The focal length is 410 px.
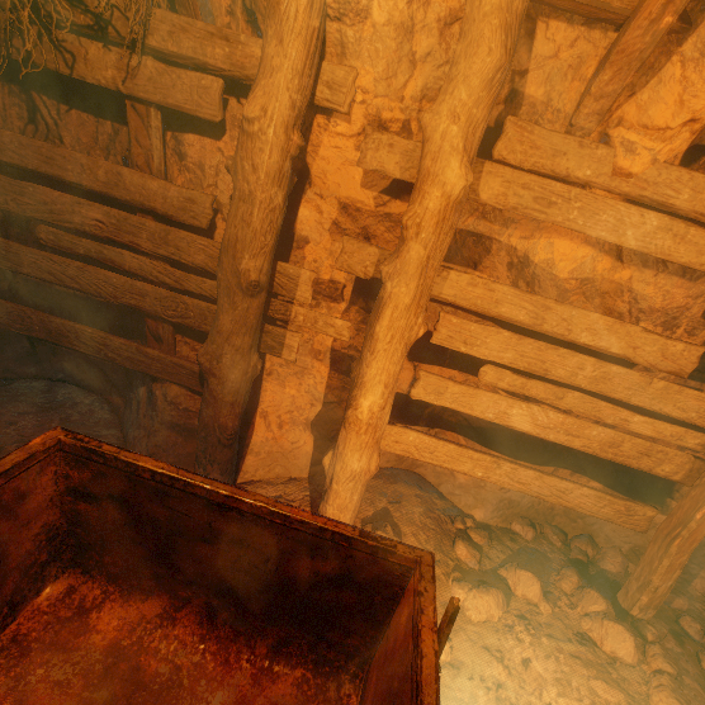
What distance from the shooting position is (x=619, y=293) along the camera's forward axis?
9.98 ft

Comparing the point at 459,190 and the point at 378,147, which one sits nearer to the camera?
the point at 459,190

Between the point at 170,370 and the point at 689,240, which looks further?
the point at 170,370

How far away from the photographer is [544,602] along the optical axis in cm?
323

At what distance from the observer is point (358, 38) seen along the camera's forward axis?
8.12 feet

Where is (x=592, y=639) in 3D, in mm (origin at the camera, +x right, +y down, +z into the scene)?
(1850, 2211, 2985)

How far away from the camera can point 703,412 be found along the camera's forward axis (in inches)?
113

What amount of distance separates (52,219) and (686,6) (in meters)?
4.22

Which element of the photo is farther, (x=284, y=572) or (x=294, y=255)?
(x=294, y=255)

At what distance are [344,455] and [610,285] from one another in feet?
7.94

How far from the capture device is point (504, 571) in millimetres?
3488

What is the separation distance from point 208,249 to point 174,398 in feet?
4.40

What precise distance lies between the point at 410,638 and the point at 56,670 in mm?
1284

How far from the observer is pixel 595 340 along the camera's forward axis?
2.84m

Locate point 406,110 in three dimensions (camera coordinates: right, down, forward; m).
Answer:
(0.36, -1.60, 2.73)

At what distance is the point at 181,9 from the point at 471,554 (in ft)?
15.3

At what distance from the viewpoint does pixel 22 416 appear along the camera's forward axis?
387 cm

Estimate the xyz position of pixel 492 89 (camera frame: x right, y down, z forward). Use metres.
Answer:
(0.79, -1.47, 2.29)

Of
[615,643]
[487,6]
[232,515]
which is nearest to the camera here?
[232,515]

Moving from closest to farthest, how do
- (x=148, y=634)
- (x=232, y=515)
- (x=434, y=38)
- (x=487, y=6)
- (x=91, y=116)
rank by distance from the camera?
(x=232, y=515), (x=148, y=634), (x=487, y=6), (x=434, y=38), (x=91, y=116)

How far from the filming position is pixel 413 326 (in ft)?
9.09

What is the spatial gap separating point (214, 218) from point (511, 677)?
3.94 meters

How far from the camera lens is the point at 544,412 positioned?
309 centimetres
